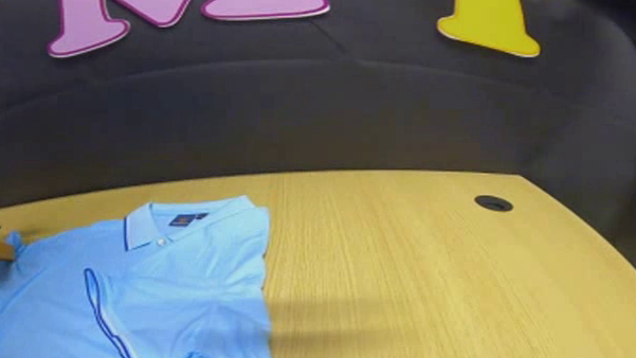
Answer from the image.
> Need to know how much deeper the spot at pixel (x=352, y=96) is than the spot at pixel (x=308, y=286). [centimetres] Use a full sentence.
Behind the spot at pixel (x=308, y=286), at a greater camera distance, sits the spot at pixel (x=352, y=96), by 19.2 cm.
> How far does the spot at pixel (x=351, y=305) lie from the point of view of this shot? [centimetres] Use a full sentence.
The camera sees the spot at pixel (x=351, y=305) at a depth of 24.3 cm.
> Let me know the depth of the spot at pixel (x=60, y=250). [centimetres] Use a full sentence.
In this image, the depth of the spot at pixel (x=60, y=250) is roughly 31.0 cm.
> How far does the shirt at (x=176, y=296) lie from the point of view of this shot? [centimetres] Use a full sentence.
The distance from the camera to the shirt at (x=176, y=296) is 24.5 cm.
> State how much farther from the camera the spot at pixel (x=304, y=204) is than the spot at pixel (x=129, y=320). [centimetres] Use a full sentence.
From the viewpoint, the spot at pixel (x=304, y=204) is farther than the spot at pixel (x=129, y=320) by approximately 21.0 cm.
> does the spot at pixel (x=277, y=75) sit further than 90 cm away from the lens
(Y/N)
N
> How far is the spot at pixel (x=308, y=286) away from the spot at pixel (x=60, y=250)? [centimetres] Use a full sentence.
Between the spot at pixel (x=308, y=286) and the spot at pixel (x=60, y=250), the distance is 33.1 cm.
